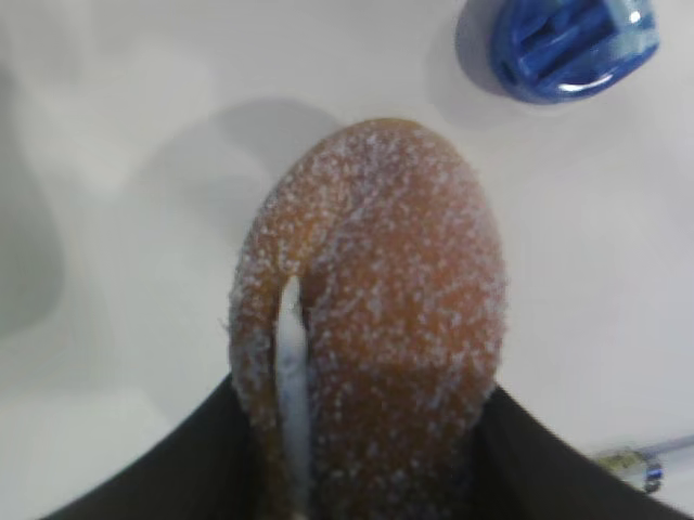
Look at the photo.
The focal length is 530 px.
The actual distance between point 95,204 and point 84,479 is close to four inches.
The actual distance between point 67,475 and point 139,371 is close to two inches.
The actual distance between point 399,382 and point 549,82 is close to four inches.
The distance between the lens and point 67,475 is seven inches.
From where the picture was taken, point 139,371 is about seven inches away.
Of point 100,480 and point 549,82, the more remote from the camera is point 100,480.
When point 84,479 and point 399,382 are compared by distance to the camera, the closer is point 399,382.
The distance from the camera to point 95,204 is seven inches.
